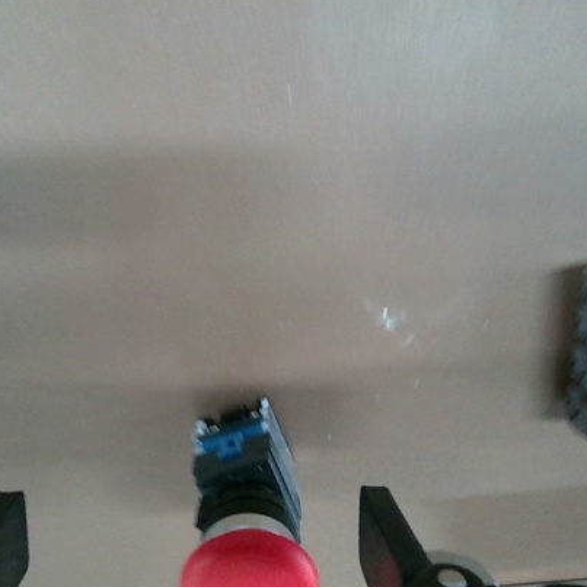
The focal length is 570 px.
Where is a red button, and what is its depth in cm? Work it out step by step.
Pixel: (248, 580)
Endpoints: (181, 580), (318, 580)
Size in pixels = 318 - 181 = 137 px
Actual size ≈ 3.8 cm
Depth = focal length * actual size / size in pixels = 570 * 3.8 / 137 = 15.8 cm
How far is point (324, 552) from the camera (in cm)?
23.9
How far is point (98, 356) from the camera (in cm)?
21.1
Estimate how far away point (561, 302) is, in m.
0.20
